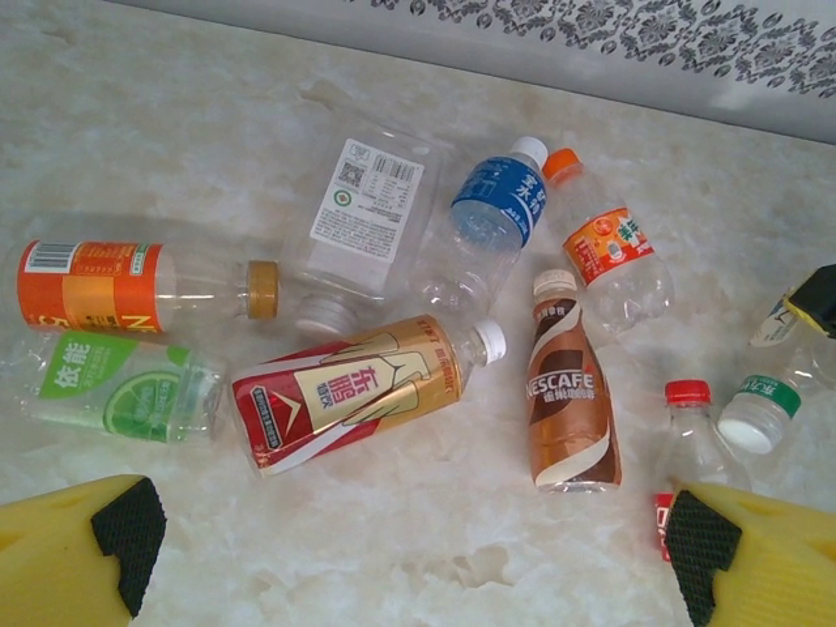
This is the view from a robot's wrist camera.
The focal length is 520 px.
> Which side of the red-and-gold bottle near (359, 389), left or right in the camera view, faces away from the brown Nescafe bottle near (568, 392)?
left
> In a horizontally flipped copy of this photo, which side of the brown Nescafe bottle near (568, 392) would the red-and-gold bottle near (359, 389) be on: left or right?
right
